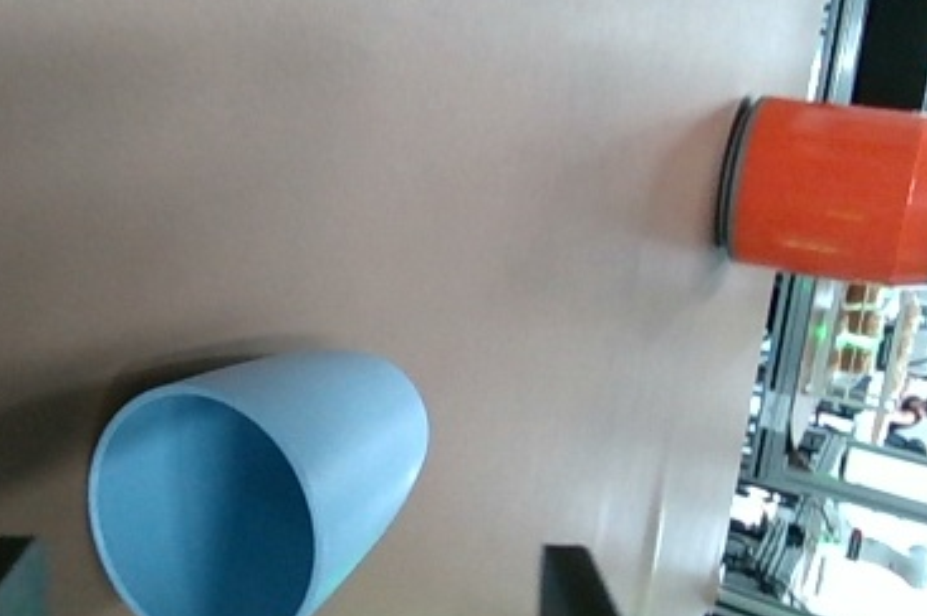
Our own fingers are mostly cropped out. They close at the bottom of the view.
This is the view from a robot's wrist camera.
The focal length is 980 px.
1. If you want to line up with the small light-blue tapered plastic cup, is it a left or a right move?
left
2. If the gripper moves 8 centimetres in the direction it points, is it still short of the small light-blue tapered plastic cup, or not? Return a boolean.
true
